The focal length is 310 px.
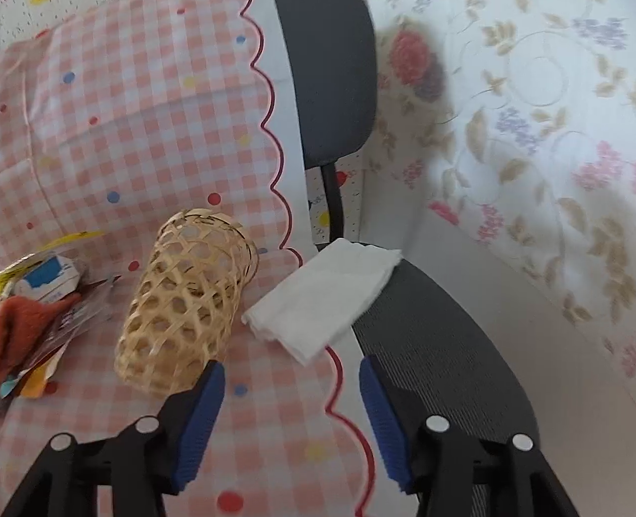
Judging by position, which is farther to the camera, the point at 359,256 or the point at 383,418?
the point at 359,256

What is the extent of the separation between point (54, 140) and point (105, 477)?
1.134 ft

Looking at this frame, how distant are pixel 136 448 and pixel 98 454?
17 millimetres

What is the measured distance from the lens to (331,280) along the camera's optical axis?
0.28 metres

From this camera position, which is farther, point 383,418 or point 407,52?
point 407,52

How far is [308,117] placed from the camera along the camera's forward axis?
0.30 metres

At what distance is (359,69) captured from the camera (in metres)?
0.29

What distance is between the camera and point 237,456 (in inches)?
5.79

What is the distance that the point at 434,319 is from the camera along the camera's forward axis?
0.23m

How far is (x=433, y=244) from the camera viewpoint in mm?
553

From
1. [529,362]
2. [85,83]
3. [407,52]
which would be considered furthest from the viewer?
[407,52]

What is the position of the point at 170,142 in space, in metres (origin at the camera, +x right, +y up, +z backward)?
(-0.151, 0.127, -0.280)

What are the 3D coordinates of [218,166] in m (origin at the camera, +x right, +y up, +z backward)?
(-0.106, 0.101, -0.310)

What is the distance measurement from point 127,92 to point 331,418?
0.35 meters

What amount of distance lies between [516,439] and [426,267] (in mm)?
552

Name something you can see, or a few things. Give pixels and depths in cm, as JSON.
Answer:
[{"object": "white tissue", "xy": [326, 294], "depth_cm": 26.7}]

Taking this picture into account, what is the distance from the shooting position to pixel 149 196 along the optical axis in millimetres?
298

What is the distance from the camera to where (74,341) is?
0.20m
